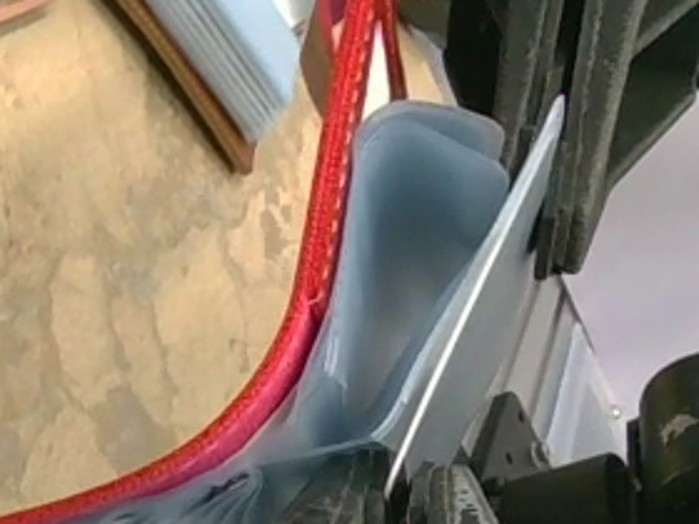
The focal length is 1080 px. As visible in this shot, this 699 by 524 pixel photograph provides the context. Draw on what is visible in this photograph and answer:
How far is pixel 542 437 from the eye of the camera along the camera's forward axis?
0.591 metres

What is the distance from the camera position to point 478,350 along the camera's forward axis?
0.147 meters

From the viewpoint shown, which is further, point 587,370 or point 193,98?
point 587,370

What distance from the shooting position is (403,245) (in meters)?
0.147

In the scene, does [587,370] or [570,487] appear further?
[587,370]

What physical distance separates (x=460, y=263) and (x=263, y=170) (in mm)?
275

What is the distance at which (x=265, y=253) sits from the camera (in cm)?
39.9

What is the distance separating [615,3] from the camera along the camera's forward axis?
0.536ft

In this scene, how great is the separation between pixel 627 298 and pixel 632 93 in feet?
1.795

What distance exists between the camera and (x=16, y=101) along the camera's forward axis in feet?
1.001

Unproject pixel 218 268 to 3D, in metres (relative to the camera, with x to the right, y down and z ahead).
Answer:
(-0.043, 0.002, 0.368)

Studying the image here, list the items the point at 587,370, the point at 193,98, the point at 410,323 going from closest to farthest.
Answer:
the point at 410,323, the point at 193,98, the point at 587,370

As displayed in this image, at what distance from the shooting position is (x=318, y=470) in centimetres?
13.2

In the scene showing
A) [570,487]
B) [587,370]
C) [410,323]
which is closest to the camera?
[410,323]

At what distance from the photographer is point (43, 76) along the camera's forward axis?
1.047ft

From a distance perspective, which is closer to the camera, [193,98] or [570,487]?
[193,98]

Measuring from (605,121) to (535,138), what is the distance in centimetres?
1.2

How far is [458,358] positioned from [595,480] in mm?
320

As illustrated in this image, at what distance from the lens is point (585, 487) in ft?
1.435

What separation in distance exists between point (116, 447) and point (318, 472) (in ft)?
0.566

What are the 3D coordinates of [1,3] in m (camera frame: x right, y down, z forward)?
(-0.091, -0.068, 0.297)

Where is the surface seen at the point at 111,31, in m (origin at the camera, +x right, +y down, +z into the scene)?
(-0.076, -0.074, 0.359)
